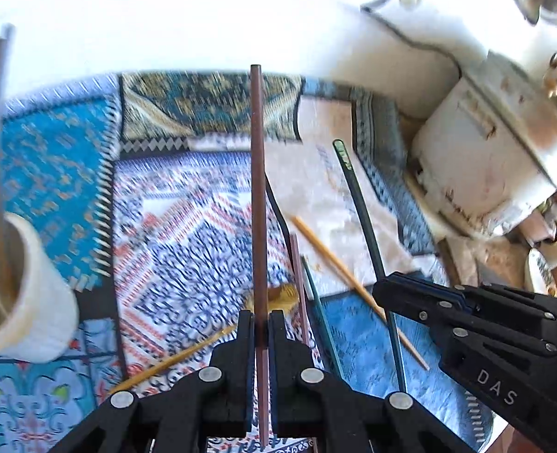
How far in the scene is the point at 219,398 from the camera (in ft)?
0.218

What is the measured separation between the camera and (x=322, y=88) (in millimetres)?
384

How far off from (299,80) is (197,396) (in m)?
0.392

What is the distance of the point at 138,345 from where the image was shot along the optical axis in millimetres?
192

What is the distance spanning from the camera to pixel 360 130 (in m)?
0.413

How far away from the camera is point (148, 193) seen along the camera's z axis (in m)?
0.266

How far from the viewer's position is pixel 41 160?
241 millimetres

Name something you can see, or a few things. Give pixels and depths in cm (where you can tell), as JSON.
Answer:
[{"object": "brown chopstick", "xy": [256, 181]}, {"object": "gold spoon", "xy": [179, 356], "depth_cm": 20.0}, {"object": "teal chopstick", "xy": [322, 320], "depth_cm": 25.8}, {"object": "white cup", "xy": [8, 300]}, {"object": "patterned cloth", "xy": [179, 237], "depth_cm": 25.5}, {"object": "worn white box", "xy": [488, 172], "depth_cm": 31.9}]

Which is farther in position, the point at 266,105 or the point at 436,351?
the point at 266,105

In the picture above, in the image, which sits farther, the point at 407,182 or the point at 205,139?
the point at 407,182

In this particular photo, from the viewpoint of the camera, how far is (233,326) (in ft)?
0.749

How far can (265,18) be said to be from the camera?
0.274 m

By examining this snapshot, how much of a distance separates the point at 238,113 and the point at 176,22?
0.511 ft

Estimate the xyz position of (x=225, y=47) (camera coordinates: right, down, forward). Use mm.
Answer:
(-61, -221, 296)

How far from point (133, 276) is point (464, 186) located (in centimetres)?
43.8

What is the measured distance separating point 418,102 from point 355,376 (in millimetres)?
470

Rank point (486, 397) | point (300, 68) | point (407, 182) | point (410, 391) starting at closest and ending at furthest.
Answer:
point (486, 397) < point (410, 391) < point (300, 68) < point (407, 182)

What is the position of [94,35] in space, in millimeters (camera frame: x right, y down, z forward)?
(-200, -221, 217)
